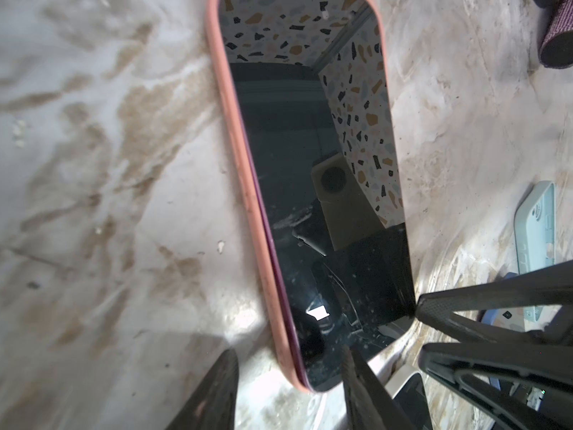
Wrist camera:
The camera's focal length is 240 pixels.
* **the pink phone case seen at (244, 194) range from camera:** 4 inches
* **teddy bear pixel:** Can't see any teddy bear
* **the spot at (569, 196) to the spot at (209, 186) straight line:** 20 inches
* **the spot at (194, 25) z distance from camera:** 3 inches
